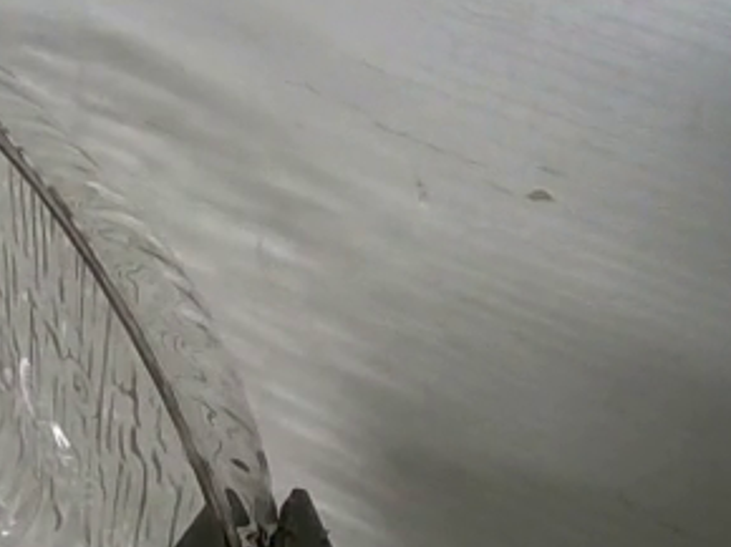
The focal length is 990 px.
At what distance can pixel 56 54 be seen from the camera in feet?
0.621

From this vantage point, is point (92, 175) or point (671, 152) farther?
point (92, 175)

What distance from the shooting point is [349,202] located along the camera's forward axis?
170 mm

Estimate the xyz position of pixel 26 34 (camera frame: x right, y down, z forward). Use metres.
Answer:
(-0.065, -0.045, 0.191)

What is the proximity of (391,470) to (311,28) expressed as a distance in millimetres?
77

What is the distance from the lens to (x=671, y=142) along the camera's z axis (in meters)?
0.145

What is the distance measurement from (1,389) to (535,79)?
0.386 feet

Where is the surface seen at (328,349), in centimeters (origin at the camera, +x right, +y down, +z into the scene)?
(-0.7, 1.4, 17.8)

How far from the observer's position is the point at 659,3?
14.2cm

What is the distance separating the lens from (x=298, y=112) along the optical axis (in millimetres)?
170

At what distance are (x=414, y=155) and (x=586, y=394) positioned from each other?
0.047 m

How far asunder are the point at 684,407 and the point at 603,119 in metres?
0.045

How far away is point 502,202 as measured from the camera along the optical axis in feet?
0.518

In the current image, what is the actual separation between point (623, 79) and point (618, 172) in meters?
0.013

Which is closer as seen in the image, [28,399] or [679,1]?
[679,1]

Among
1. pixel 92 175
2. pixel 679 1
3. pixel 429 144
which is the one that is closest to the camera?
pixel 679 1

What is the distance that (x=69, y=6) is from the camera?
186 millimetres

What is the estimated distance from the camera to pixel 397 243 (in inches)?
6.58

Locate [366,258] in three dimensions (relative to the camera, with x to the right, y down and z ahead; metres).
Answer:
(0.000, -0.002, 0.171)

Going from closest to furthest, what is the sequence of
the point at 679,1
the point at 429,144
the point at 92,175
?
the point at 679,1, the point at 429,144, the point at 92,175

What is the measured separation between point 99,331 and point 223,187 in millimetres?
35

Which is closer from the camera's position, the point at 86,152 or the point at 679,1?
the point at 679,1

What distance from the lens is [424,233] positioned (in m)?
0.165
